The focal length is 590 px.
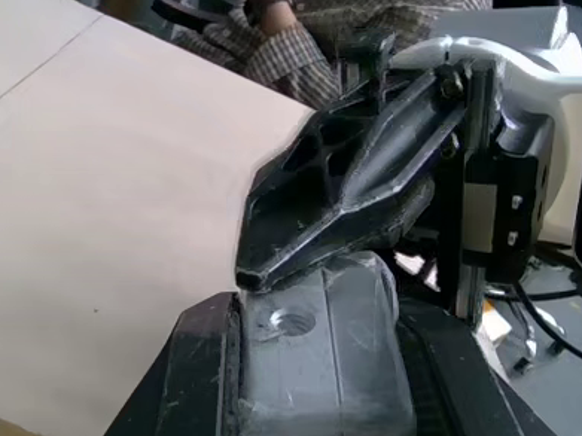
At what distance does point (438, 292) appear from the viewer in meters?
0.150

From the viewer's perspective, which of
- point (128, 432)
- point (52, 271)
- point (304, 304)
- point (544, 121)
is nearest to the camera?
point (128, 432)

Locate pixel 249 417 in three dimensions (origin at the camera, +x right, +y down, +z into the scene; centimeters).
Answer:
(-0.5, 2.4, 7.0)

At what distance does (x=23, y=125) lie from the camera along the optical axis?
382mm

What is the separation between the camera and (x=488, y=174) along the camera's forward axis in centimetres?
12.7

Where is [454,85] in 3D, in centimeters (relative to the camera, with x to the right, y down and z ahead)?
(3.2, -2.6, 12.0)

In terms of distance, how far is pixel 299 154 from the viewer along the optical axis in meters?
0.098

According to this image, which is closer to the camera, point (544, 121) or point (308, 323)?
point (308, 323)

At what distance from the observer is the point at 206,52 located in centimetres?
89.4

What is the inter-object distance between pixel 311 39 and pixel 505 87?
29.38 inches

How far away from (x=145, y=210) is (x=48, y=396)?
0.159 m

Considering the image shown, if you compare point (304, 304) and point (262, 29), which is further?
point (262, 29)

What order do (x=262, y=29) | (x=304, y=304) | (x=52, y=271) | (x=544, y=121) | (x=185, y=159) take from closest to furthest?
(x=304, y=304), (x=544, y=121), (x=52, y=271), (x=185, y=159), (x=262, y=29)

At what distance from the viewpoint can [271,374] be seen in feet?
0.244

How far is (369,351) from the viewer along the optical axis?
0.076m

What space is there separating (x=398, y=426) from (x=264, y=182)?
0.046 m

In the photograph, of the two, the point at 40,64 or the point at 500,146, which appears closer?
the point at 500,146

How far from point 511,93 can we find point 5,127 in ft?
1.063

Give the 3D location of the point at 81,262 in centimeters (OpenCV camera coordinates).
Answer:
(-10.7, 2.3, 29.5)

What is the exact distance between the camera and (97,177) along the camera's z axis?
14.51 inches

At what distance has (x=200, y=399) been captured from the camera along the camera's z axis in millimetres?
65

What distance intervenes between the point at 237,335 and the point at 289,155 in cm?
3.3
